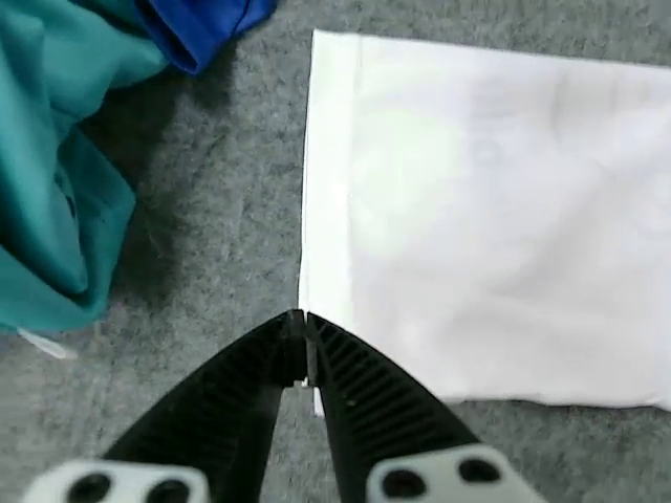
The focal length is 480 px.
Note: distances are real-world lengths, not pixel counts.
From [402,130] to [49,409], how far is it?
0.188 metres

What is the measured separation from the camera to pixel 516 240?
0.202m

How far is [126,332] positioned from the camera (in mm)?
200

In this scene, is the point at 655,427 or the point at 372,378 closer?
the point at 372,378

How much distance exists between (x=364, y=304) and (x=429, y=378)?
41 mm

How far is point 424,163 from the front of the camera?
20.1cm

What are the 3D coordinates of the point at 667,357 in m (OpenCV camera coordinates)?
(0.146, 0.048, 0.203)

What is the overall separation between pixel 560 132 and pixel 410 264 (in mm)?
84

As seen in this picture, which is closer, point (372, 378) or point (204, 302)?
point (372, 378)

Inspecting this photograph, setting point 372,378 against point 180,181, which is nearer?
point 372,378

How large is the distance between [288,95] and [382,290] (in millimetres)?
91

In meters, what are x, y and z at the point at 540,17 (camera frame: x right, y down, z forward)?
(0.093, -0.098, 0.205)

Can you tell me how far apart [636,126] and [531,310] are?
90 mm

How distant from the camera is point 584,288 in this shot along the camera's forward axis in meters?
0.202

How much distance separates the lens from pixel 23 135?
0.409ft

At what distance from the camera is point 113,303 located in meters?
0.199

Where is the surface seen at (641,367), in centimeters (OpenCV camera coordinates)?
(13.5, 5.1, 20.3)

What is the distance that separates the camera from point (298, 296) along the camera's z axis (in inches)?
7.93

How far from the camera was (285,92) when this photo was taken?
0.201 m

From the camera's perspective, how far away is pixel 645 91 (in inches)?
8.01

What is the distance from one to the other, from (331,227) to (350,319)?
0.039 meters
